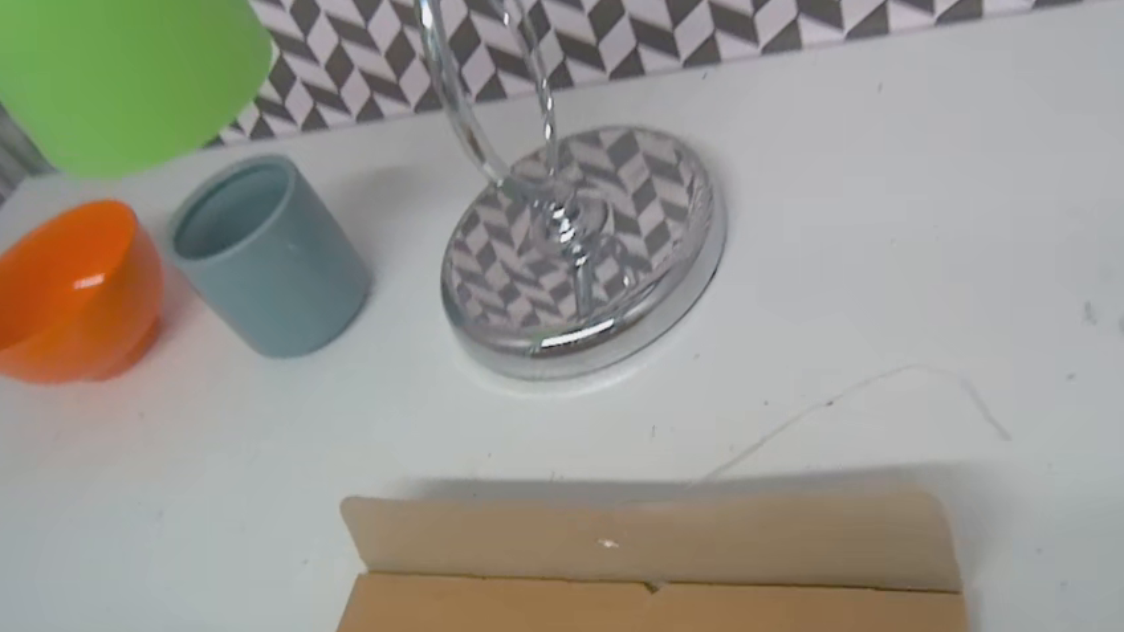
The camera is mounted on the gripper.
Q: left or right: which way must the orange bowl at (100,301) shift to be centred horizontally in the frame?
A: Right.
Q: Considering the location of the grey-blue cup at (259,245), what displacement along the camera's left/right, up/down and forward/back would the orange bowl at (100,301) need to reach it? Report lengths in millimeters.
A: 103 mm right, then 23 mm up, then 47 mm back.
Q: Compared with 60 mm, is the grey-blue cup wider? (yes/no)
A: Yes.
